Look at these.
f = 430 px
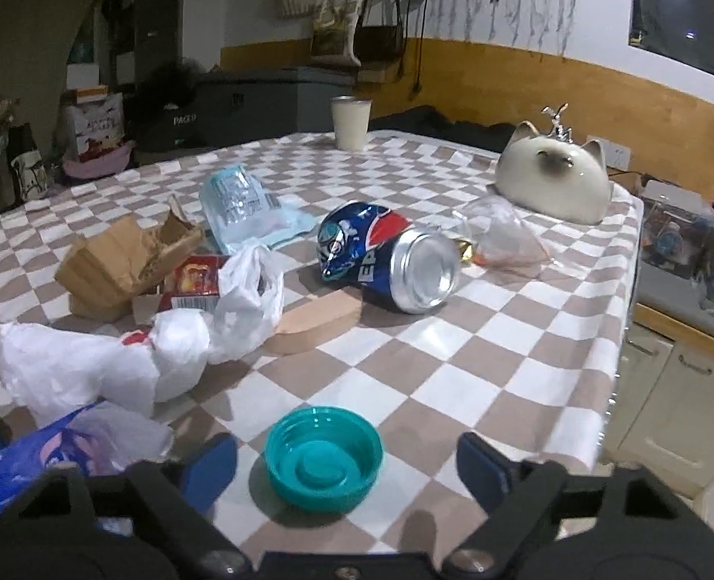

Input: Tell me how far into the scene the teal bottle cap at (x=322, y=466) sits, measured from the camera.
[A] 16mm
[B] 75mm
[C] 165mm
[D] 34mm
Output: C
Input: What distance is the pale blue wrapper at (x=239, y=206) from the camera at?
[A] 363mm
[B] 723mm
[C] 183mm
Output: A
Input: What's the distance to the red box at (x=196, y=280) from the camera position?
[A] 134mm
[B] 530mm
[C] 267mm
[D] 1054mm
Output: C
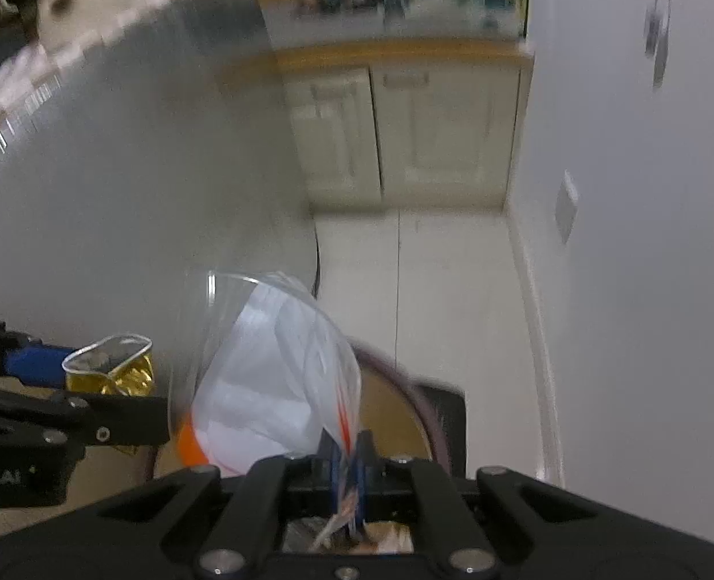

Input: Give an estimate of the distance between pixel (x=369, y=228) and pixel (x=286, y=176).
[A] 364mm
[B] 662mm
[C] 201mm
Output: A
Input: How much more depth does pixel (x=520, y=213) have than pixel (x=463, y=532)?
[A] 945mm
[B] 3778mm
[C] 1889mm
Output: A
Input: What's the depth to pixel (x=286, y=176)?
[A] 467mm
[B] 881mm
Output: B
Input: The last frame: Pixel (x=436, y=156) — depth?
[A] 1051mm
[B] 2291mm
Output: A
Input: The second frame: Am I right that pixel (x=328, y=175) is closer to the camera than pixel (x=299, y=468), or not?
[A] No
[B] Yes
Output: A
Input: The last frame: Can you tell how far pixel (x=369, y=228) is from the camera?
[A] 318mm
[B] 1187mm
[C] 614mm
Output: B
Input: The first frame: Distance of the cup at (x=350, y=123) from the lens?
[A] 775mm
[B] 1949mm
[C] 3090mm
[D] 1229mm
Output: A
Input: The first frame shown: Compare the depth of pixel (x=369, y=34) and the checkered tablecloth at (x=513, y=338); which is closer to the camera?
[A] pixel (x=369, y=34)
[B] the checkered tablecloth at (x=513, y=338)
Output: B
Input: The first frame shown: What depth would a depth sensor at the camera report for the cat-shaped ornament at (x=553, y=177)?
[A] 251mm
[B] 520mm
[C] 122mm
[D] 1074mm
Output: B
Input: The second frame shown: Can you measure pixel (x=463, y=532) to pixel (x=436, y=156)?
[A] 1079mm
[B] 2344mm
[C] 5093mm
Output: A
